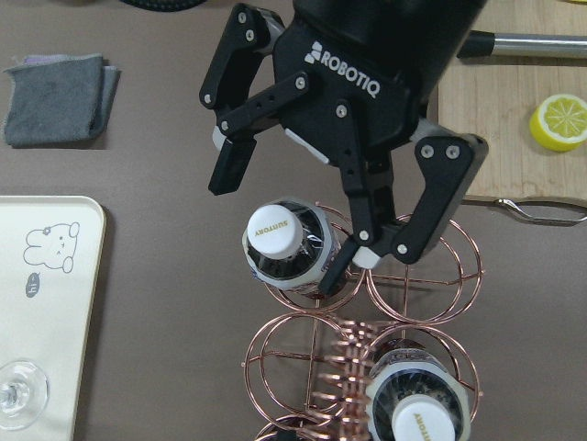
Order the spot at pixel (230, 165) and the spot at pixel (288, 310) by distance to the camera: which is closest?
the spot at pixel (230, 165)

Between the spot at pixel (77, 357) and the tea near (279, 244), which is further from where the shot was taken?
the spot at pixel (77, 357)

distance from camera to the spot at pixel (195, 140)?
approximately 51.5 cm

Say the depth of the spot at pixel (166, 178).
approximately 50.4 cm

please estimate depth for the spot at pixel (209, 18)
approximately 56.4 cm

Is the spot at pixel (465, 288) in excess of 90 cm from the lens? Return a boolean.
false

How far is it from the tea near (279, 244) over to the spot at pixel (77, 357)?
approximately 31.7 cm

